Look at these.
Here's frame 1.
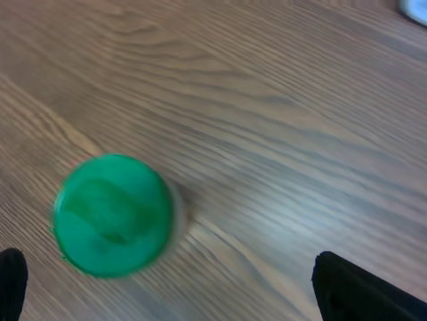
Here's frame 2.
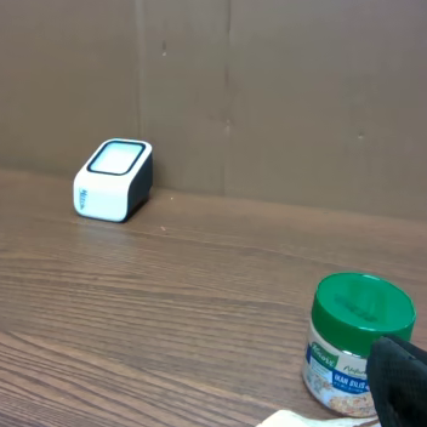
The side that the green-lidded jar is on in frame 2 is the right.
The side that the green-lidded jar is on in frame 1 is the left.
